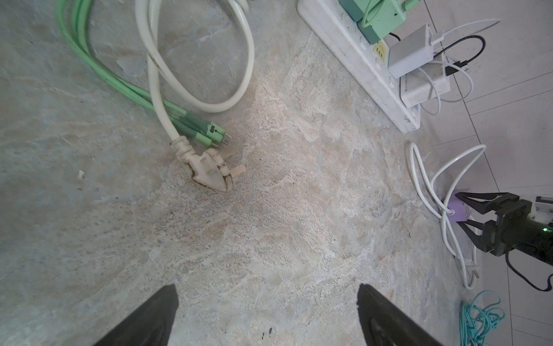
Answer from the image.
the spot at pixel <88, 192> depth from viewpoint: 12.1 centimeters
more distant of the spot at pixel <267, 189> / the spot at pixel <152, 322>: the spot at pixel <267, 189>
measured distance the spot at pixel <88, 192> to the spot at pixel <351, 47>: 32.7 centimeters
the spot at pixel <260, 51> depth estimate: 20.9 centimeters
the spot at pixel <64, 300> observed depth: 11.0 centimeters
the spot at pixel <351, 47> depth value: 26.8 centimeters
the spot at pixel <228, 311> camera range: 16.0 centimeters
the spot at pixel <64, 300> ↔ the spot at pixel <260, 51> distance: 24.5 centimeters
